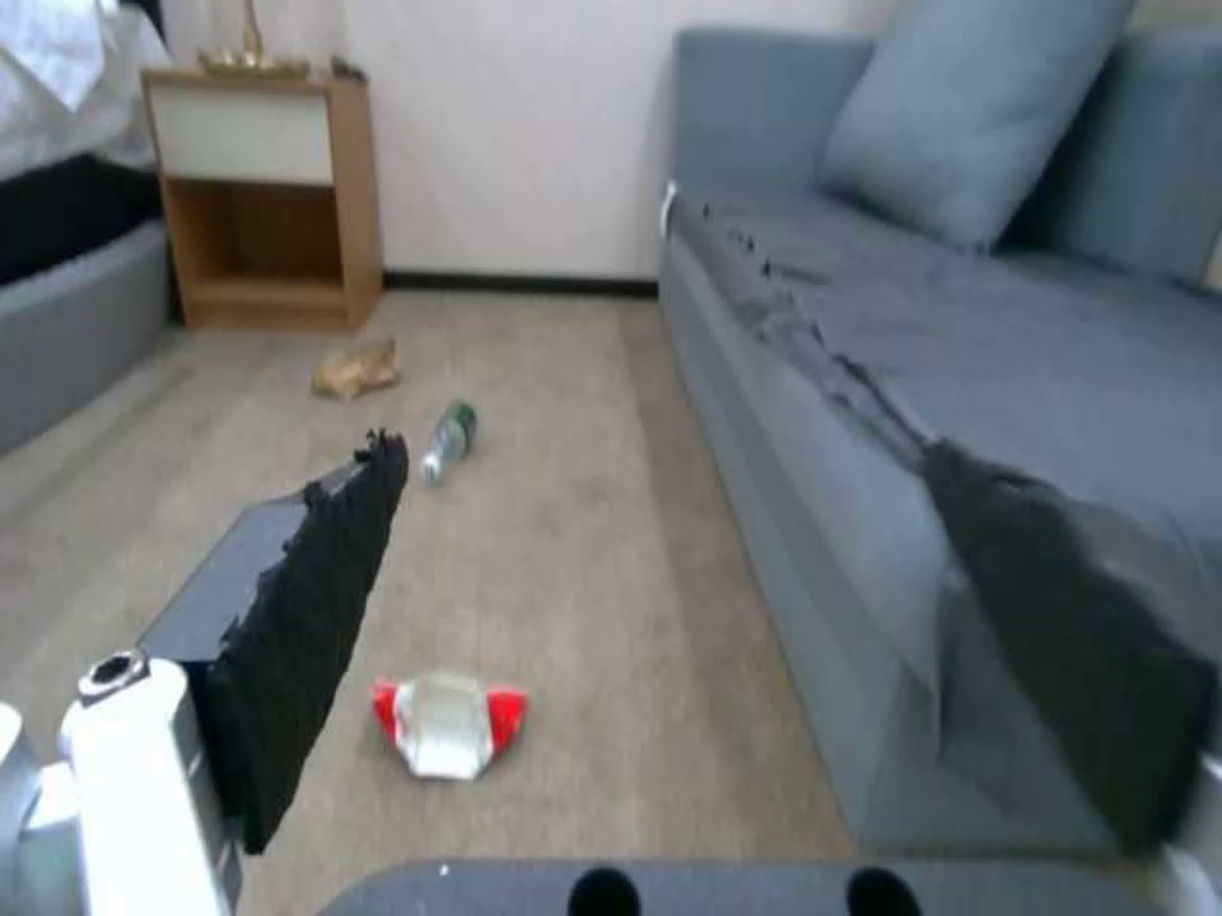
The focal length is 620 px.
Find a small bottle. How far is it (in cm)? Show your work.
Position in the image: (456, 428)
Edge pixels: (430, 483), (469, 406)
Size in pixels = √((469 - 430)² + (483 - 406)²) = 86 px
Actual size ≈ 14.0 cm
Depth = focal length × actual size / size in pixels = 620 × 14.0 / 86 = 100.9 cm
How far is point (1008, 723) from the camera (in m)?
0.457
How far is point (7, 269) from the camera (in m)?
1.019
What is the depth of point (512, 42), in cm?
164.6
